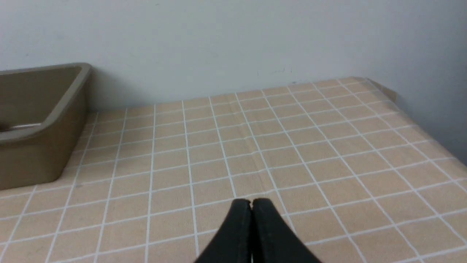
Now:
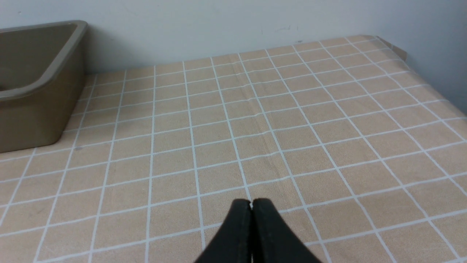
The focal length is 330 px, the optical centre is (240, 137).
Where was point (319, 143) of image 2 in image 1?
[313, 181]
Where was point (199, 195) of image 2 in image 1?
[196, 233]
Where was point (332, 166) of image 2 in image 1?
[327, 205]
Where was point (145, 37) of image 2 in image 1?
[147, 77]
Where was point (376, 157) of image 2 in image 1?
[368, 196]
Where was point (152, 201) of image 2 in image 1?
[150, 240]
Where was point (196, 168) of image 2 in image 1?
[194, 205]
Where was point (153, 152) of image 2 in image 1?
[151, 190]
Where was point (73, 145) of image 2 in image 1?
[73, 182]
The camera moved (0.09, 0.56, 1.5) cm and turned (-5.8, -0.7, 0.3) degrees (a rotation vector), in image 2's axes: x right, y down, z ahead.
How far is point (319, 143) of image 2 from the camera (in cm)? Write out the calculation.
Match in image 1: (313, 181)
Lens distortion: small
Without the rotation = (313, 181) rotated by (5.8, 0.7, -0.3) degrees = (317, 147)
Parallax in y = 147 - 143 = 4 px, too small to triangulate
Depth by eye ≈ 37.2 cm
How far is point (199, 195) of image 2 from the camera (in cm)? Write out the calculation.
Match in image 1: (196, 233)
Lens distortion: small
Without the rotation = (196, 233) rotated by (5.8, 0.7, -0.3) degrees = (201, 198)
Parallax in y = 198 - 195 = 3 px, too small to triangulate
Depth by eye ≈ 32.5 cm
